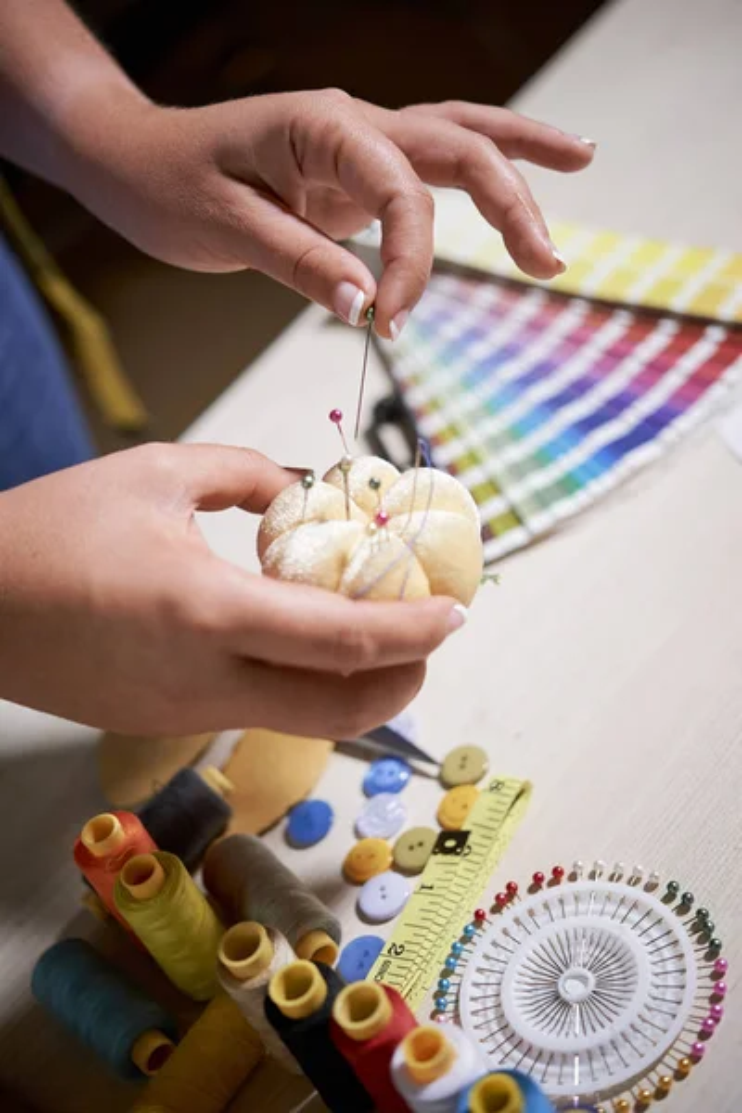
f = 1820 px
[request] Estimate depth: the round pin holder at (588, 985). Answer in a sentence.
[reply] The distance between the camera and the round pin holder at (588, 985) comes out to 57.3 cm.
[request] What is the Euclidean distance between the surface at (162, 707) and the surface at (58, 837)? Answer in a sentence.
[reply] The segment joining the surface at (162, 707) and the surface at (58, 837) has a length of 15.3 cm.
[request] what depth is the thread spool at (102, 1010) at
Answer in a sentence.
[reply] Judging by eye, the thread spool at (102, 1010) is 60.8 cm from the camera.
